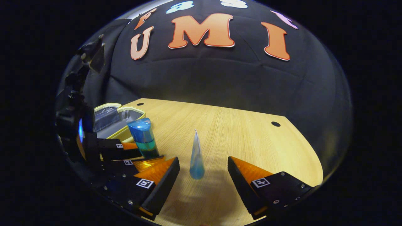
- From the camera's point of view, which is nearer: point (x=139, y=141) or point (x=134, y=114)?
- point (x=139, y=141)
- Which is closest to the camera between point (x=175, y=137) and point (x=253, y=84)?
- point (x=175, y=137)
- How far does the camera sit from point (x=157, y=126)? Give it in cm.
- 40 centimeters
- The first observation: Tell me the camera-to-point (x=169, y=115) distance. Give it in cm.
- 49 centimeters
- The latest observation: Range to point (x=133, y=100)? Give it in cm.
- 77 centimeters
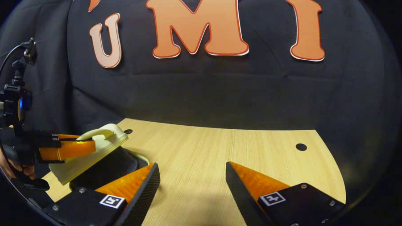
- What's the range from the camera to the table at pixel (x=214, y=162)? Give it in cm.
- 52 centimeters
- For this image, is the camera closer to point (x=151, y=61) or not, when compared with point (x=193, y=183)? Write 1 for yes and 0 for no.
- 0
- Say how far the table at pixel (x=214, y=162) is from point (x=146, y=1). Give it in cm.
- 80 centimeters
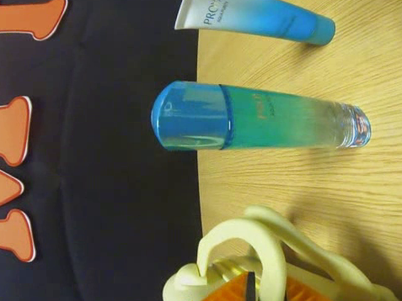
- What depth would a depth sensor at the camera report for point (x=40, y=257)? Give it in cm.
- 44 centimeters
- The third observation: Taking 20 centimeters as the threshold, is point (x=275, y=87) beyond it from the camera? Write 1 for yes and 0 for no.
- 1
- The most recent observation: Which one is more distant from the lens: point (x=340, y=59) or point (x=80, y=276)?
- point (x=80, y=276)
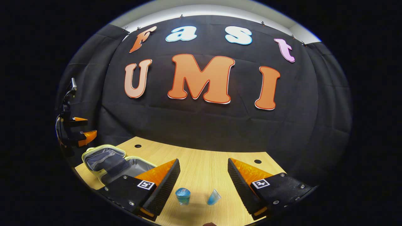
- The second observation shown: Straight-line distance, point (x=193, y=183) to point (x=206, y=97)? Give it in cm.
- 39 centimeters
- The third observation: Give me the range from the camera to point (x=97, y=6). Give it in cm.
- 52 centimeters
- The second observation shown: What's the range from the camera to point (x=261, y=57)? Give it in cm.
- 44 centimeters
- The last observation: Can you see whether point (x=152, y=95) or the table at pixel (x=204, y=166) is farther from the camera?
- point (x=152, y=95)
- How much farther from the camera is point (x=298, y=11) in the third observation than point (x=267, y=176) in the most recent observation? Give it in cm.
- 11 centimeters
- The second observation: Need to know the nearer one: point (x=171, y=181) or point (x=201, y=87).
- point (x=171, y=181)
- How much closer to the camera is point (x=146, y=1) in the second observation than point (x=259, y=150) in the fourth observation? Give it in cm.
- 27 centimeters
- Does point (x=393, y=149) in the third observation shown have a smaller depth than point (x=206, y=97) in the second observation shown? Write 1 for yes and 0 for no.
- 1
